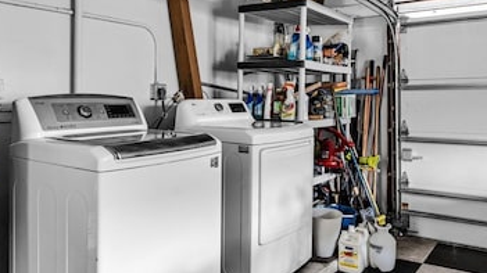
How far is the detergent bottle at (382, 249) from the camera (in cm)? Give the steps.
Edge pixels: (382, 225), (382, 272)
Actual span ≈ 34.1 cm
Span in the image = 272 - 225 = 47 px
Focal length ≈ 410 px
Depth = focal length * actual span / span in the image = 410 * 34.1 / 47 = 297.5 cm
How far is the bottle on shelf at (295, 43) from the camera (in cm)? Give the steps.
Edge pixels: (296, 26), (296, 59)
Actual span ≈ 25.6 cm
Span in the image = 59 - 26 = 33 px
Depth = focal length * actual span / span in the image = 410 * 25.6 / 33 = 318.1 cm
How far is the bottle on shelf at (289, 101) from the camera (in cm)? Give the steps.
Edge pixels: (289, 81), (287, 121)
Actual span ≈ 31.4 cm
Span in the image = sqrt((289 - 287)^2 + (121 - 81)^2) = 40 px
Depth = focal length * actual span / span in the image = 410 * 31.4 / 40 = 321.9 cm
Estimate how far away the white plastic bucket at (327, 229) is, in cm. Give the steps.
Edge pixels: (327, 207), (327, 259)
Actual span ≈ 38.0 cm
Span in the image = 259 - 207 = 52 px
Depth = focal length * actual span / span in the image = 410 * 38.0 / 52 = 299.6 cm
